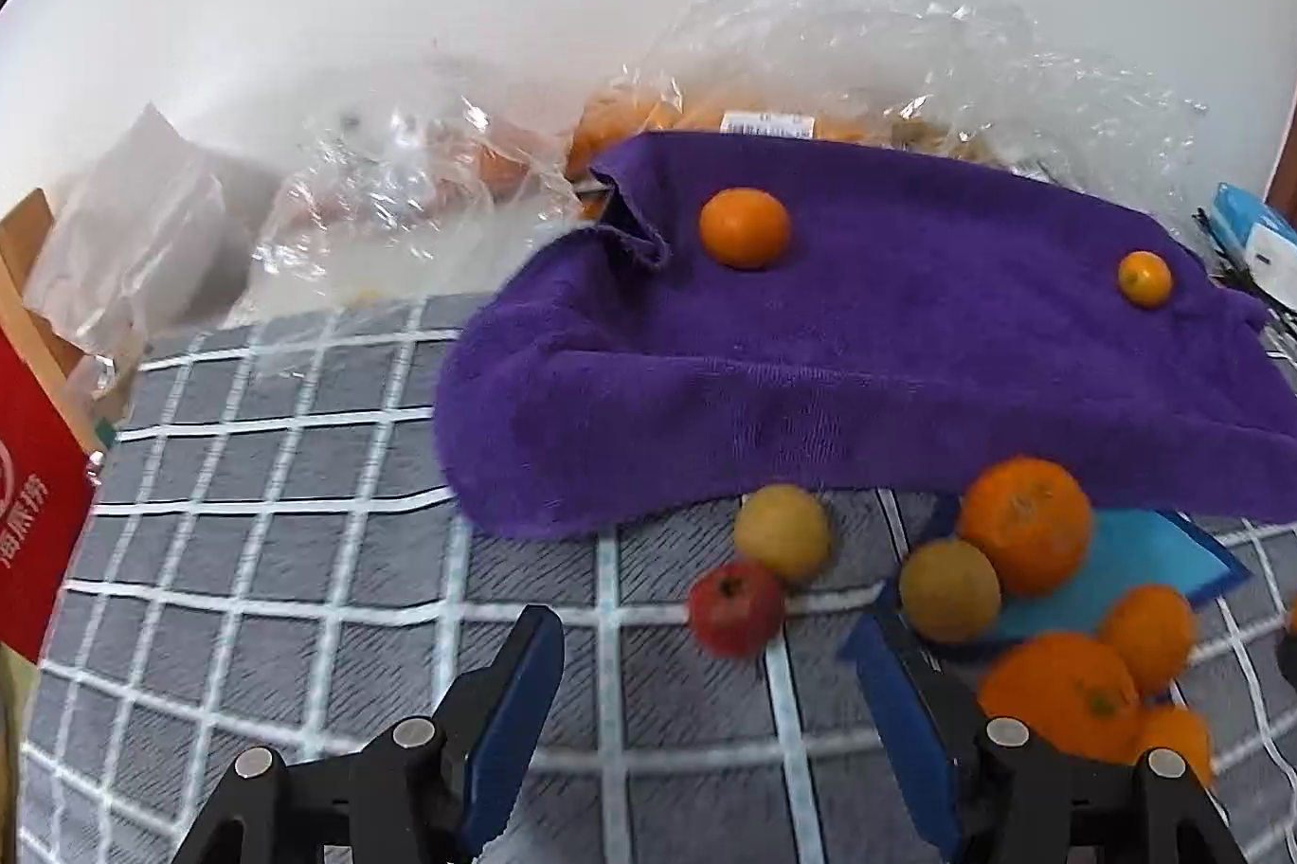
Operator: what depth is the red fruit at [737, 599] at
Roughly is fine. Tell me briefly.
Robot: Around 132mm.
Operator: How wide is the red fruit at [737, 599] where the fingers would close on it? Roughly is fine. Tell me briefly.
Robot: The red fruit at [737, 599]: about 23mm.
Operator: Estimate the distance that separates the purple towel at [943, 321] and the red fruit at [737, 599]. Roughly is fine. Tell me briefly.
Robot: approx 159mm
